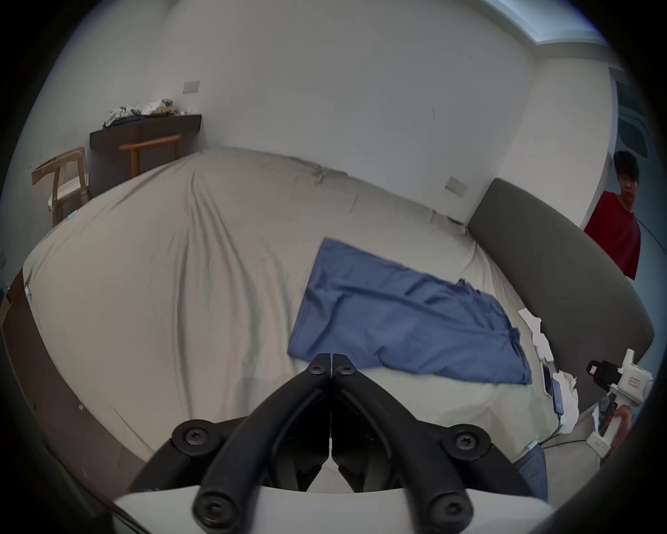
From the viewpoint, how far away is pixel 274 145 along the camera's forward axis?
1168 mm

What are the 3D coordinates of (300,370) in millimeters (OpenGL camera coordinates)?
(-48, -146, -255)

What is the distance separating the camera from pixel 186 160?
754 mm

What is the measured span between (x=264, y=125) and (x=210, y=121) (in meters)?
0.476

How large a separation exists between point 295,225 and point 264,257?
17.4cm

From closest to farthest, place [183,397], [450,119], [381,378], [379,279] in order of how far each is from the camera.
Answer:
[183,397] → [381,378] → [379,279] → [450,119]

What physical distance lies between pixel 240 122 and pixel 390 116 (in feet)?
3.372

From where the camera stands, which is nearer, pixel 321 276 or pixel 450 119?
pixel 321 276

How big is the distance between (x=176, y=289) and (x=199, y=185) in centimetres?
50.5

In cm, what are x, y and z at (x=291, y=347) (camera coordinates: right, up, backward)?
(-6.4, -11.9, -27.8)

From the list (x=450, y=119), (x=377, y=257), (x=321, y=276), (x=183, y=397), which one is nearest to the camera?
(x=183, y=397)

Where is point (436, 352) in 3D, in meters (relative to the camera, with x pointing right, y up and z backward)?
(0.212, -0.173, -0.349)

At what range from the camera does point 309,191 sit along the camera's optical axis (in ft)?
2.616

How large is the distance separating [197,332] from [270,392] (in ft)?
0.456

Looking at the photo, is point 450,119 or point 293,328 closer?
point 293,328

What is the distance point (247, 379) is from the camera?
0.220 m

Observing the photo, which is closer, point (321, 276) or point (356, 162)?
point (321, 276)

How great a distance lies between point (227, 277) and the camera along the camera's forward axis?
335 mm

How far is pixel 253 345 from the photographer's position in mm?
260

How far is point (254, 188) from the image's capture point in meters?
0.666

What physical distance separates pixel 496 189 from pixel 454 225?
1.454 ft

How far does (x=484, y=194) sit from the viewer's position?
1.173 metres

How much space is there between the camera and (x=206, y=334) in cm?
24.3
